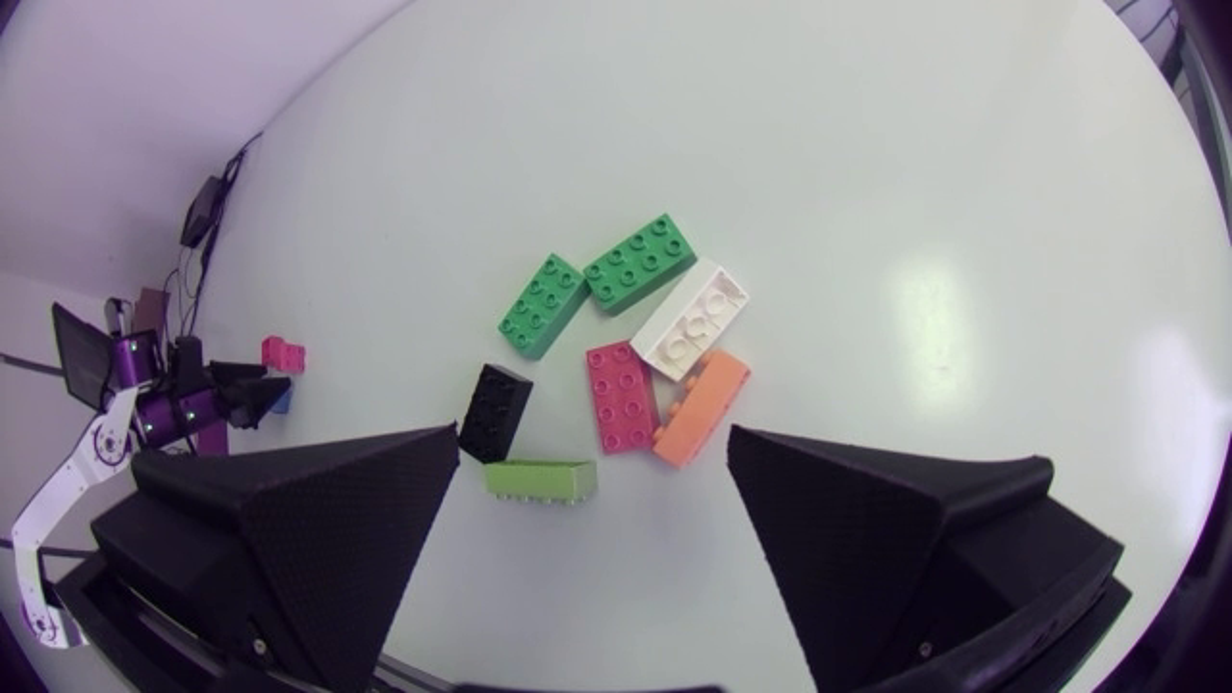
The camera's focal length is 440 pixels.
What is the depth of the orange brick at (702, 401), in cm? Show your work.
Real size ≈ 6.1 cm
Edge pixels: (666, 458), (731, 356)
Apparent size = √((731 − 666)² + (458 − 356)²) = 121 px
Depth = focal length × real size ÷ apparent size = 440 × 6.1 ÷ 121 = 22.2 cm
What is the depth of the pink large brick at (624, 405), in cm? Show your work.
Real size ≈ 5.9 cm
Edge pixels: (614, 344), (632, 449)
Apparent size = √((632 − 614)² + (449 − 344)²) = 107 px
Depth = focal length × real size ÷ apparent size = 440 × 5.9 ÷ 107 = 24.3 cm
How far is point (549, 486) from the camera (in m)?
0.24
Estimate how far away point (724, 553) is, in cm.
22.1
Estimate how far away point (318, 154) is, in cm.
50.7
